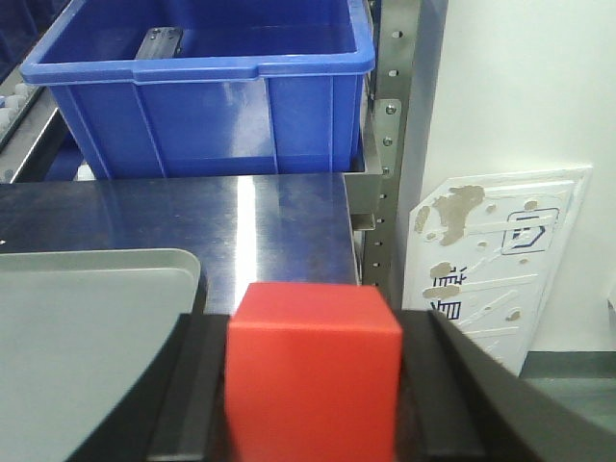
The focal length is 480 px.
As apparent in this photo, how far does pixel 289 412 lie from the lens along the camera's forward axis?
0.089 meters

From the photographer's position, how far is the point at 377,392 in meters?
0.089

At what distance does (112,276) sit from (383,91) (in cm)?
42.8

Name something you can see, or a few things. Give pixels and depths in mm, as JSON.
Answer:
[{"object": "red block", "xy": [313, 351], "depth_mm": 87}]

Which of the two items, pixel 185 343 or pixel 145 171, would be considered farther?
pixel 145 171

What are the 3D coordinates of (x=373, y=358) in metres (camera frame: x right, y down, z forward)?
(0.012, 0.027, 0.088)

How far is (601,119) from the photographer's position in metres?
0.787

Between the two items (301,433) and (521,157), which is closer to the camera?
(301,433)

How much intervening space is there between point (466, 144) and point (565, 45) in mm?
198

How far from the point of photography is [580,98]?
0.762 metres

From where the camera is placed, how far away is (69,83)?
477 millimetres

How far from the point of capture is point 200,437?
2.88 inches

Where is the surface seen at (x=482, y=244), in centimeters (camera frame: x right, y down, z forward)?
(33.1, 5.8, 91.3)

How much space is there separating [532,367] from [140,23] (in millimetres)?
1164

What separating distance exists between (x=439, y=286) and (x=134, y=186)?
643mm

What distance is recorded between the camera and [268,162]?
1.844ft

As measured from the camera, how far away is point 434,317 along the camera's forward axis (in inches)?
4.15

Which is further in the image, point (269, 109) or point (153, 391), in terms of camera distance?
point (269, 109)
